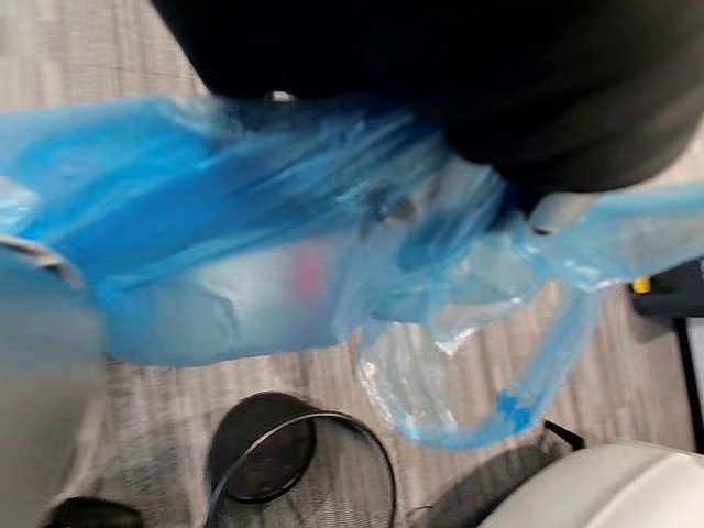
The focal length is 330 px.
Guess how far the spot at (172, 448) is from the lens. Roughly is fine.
0.51 m

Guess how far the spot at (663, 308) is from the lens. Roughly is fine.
1.05 m

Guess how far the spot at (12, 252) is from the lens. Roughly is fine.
0.10 m

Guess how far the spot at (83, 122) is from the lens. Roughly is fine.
0.09 m

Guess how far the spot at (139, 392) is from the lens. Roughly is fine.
0.50 m

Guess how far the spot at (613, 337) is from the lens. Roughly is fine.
1.14 m

